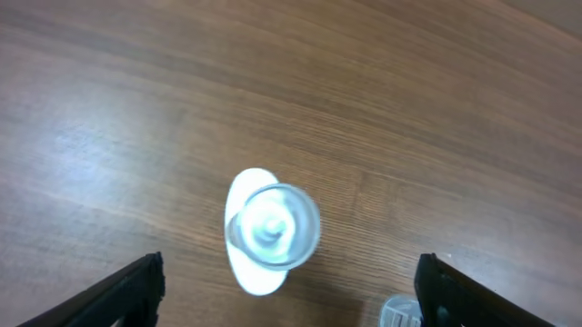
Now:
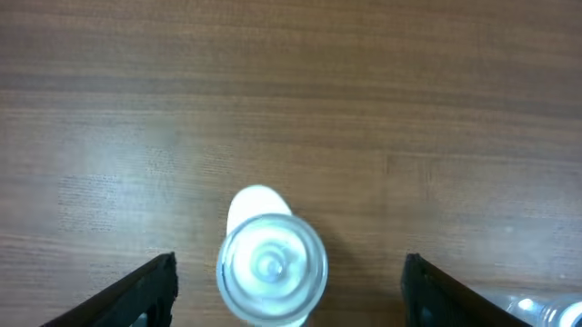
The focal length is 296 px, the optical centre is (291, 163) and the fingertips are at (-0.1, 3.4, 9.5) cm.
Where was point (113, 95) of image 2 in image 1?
[127, 61]
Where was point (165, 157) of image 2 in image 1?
[166, 130]
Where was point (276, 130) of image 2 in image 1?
[272, 128]
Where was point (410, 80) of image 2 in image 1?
[395, 111]
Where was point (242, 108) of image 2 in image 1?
[245, 102]
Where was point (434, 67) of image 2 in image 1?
[417, 106]
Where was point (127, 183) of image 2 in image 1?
[123, 146]
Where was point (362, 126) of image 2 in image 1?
[347, 142]
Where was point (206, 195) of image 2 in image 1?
[196, 173]
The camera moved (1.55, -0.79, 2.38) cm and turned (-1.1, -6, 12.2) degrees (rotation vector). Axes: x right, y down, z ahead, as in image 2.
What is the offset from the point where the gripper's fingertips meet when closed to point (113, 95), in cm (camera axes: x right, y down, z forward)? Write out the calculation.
In image 1: (127, 61)
Lens distortion: small
Corrected for the turn = (127, 61) rotated by (1.1, 6, -12.2) degrees = (147, 92)
Disparity in x = 147 - 113 = 34 px
Pixels from centre = 147 - 291 = -144 px
Depth = (focal length · move right - pixels from centre · move ahead) / disparity = (296 · 1.55 - (-144) · 2.38) / 34 = (458.8 - (-342.72)) / 34 = 801.52 / 34 = 23.6 cm
Right of the camera ≈ -14.4 cm
Down from the camera ≈ -5.5 cm
From the fingertips = (right, down, depth) - fingertips = (-14.4, -5.5, 23.6) - (-0.1, 3.4, 9.5) = (-14.3, -8.9, 14.1) cm
Between the fingers? no
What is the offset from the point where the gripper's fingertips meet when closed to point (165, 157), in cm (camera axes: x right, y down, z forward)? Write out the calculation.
In image 1: (166, 130)
Lens distortion: small
Corrected for the turn = (166, 130) rotated by (1.1, 6, -12.2) degrees = (196, 149)
Disparity in x = 196 - 165 = 31 px
Pixels from centre = 196 - 291 = -95 px
Depth = (focal length · move right - pixels from centre · move ahead) / disparity = (296 · 1.55 - (-95) · 2.38) / 31 = (458.8 - (-226.1)) / 31 = 684.9 / 31 = 22.1 cm
Right of the camera = (x - centre x) · depth / focal length = (165 - 291) · 22.1 / 296 = -9.4 cm
Down from the camera = (y - centre y) · depth / focal length = (157 - 163) · 22.1 / 296 = -0.4 cm
From the fingertips = (right, down, depth) - fingertips = (-9.4, -0.4, 22.1) - (-0.1, 3.4, 9.5) = (-9.3, -3.8, 12.6) cm
Between the fingers? no
